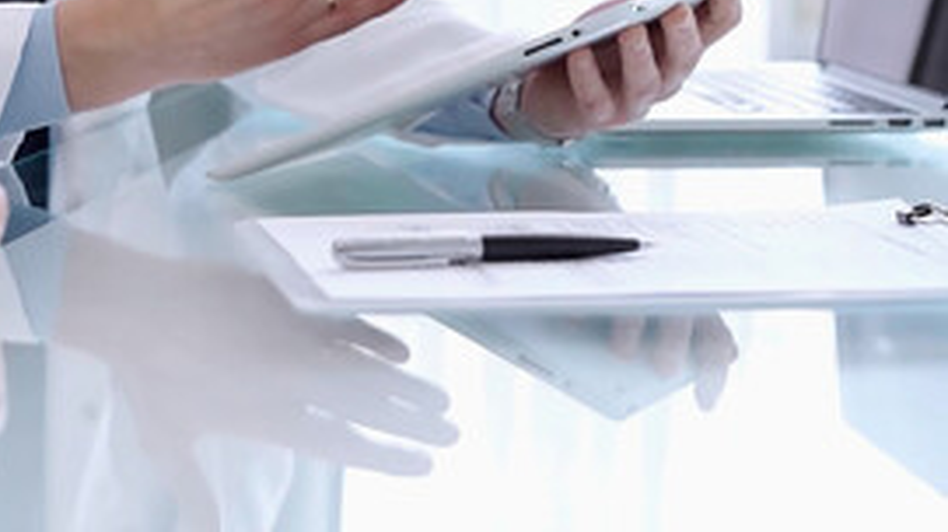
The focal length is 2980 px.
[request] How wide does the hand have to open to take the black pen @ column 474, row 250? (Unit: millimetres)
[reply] around 10 mm
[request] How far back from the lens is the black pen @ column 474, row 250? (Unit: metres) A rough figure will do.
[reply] around 1.19 m
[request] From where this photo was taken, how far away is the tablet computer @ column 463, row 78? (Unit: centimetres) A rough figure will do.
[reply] around 140 cm
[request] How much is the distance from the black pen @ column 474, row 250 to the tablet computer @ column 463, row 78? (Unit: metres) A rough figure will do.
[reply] around 0.22 m
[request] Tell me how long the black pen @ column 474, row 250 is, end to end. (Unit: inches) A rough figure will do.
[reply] around 5 in
